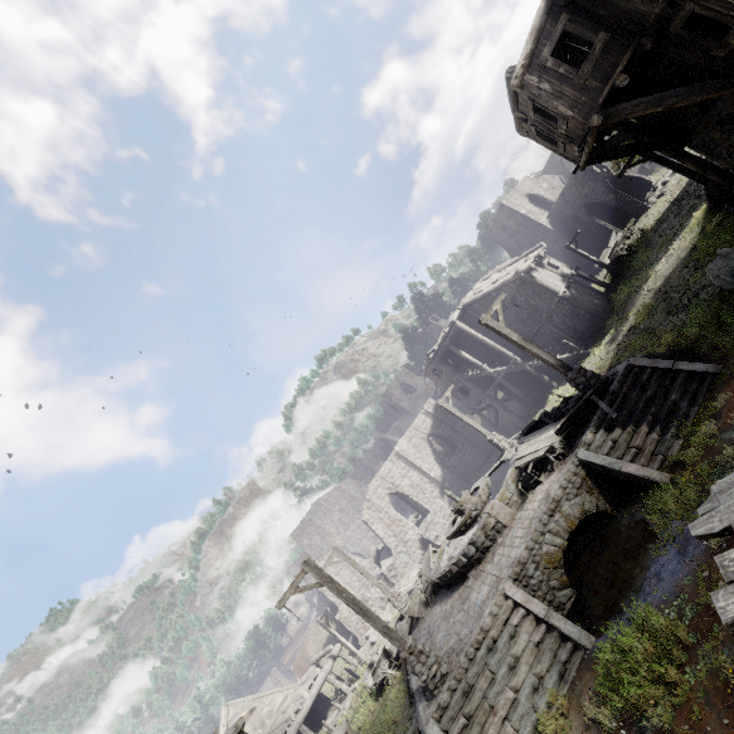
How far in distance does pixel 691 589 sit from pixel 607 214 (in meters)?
40.9

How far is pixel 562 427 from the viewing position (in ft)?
43.4

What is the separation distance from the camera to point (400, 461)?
37707 millimetres

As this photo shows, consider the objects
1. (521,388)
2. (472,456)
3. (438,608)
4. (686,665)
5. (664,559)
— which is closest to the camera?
(686,665)

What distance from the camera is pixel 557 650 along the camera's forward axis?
356 inches

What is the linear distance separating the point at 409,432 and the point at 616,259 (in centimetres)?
2292

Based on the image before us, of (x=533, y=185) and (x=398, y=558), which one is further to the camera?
(x=533, y=185)

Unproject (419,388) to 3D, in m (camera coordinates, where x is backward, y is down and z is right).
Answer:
(-66.43, 3.60, 8.91)

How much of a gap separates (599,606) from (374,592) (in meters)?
28.3

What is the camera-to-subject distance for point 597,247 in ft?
125

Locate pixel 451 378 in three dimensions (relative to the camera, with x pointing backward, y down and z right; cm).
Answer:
(-3509, 102, 745)

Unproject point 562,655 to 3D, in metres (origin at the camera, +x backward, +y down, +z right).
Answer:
(-8.85, 6.48, 4.40)

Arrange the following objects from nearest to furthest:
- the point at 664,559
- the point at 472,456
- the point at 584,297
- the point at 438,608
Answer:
the point at 664,559 < the point at 438,608 < the point at 584,297 < the point at 472,456

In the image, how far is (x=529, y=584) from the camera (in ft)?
34.4

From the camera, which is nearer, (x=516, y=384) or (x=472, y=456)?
(x=516, y=384)

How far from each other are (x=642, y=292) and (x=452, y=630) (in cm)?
2073

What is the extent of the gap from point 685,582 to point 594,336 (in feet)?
77.8

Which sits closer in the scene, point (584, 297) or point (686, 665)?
point (686, 665)

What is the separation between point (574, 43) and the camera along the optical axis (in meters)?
13.3

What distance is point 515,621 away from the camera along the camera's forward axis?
978 centimetres

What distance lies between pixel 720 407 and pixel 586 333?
20192 millimetres

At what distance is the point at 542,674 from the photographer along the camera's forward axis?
8875 millimetres

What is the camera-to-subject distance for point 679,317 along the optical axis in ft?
53.1
